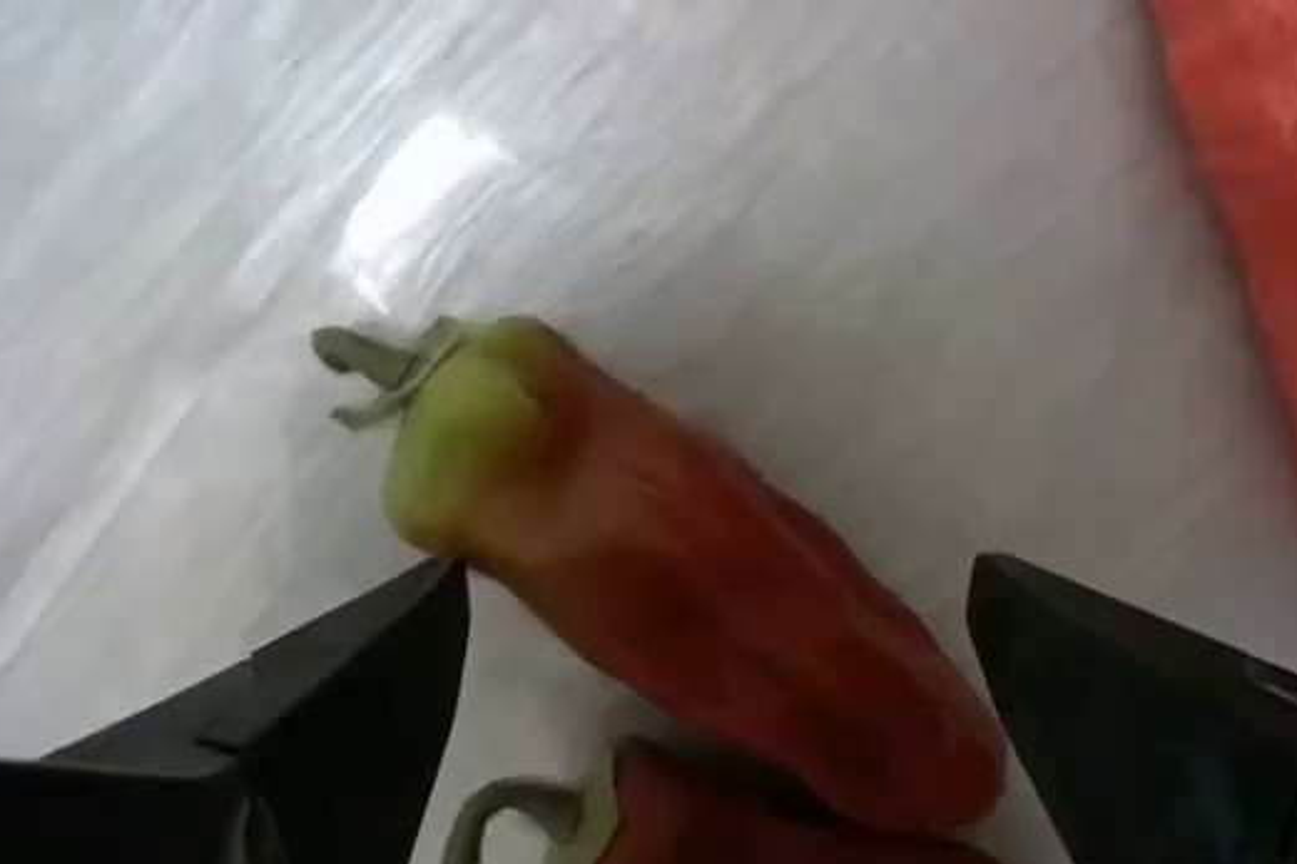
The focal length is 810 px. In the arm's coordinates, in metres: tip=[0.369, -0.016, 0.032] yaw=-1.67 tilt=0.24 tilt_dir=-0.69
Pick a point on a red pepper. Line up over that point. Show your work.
Red pepper: at (556, 484)
Going straight down, the gripper lands at: (714, 588)
Offset right in the picture ≈ -0.022 m
Offset up in the picture ≈ 0.015 m
Picture right, in the arm's axes = (cos(yaw), sin(yaw)) = (cos(-1.67), sin(-1.67)) = (-0.099, -0.995)
Picture up, in the arm's axes = (-sin(yaw), cos(yaw)) = (0.995, -0.099)
Move = offset right × picture right + offset up × picture up = -0.022 × (-0.099, -0.995) + 0.015 × (0.995, -0.099) = (0.017, 0.020) m
Target = tip + move = (0.369, -0.016) + (0.017, 0.020) = (0.386, 0.004) m
Distance to move = √(0.017² + 0.020²) = 0.026 m
Lined up to begin with (within 0.02 m)? 0.026 ≥ 0.02, so no
